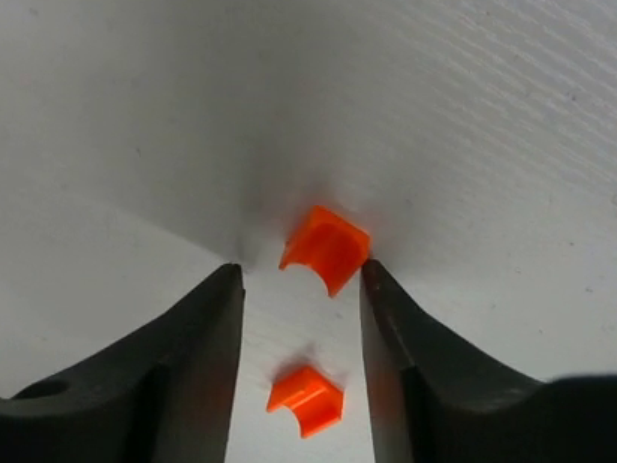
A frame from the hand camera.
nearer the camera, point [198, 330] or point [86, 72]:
Point [198, 330]
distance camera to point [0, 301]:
179 millimeters
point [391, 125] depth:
127 millimeters
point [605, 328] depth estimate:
150 millimeters
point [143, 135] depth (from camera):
138 millimeters
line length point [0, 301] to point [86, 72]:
85 millimeters
